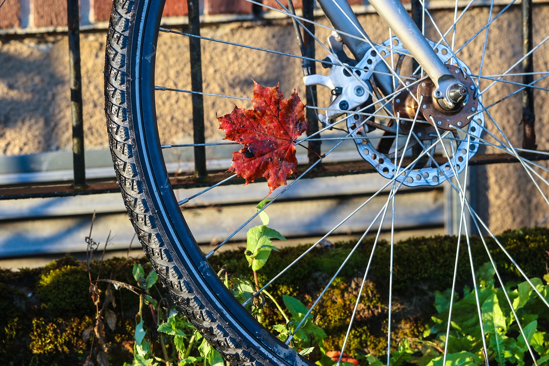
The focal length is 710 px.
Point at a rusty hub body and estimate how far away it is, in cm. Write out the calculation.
Pixel: (434, 107)
Edges: (394, 114), (476, 99)
Span in the image = sqrt((476 - 394)^2 + (114 - 99)^2) = 83 px
Real span: about 8.7 cm
Depth = focal length * real span / span in the image = 710 * 8.7 / 83 = 74.4 cm
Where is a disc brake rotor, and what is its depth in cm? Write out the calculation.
Pixel: (422, 127)
Edges: (403, 183), (444, 46)
Span in the image = sqrt((444 - 403)^2 + (183 - 46)^2) = 143 px
Real span: about 16.0 cm
Depth = focal length * real span / span in the image = 710 * 16.0 / 143 = 79.4 cm
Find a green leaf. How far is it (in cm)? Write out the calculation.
Pixel: (260, 245)
Edges: (252, 269), (266, 227)
Span in the image = sqrt((266 - 252)^2 + (269 - 227)^2) = 44 px
Real span: about 4.8 cm
Depth = focal length * real span / span in the image = 710 * 4.8 / 44 = 77.5 cm
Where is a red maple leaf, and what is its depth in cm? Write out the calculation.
Pixel: (266, 136)
Edges: (269, 193), (274, 87)
Span in the image = sqrt((274 - 269)^2 + (193 - 87)^2) = 106 px
Real span: about 11.4 cm
Depth = focal length * real span / span in the image = 710 * 11.4 / 106 = 76.4 cm
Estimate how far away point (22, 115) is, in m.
1.142
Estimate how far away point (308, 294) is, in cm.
92.1
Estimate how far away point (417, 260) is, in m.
0.947
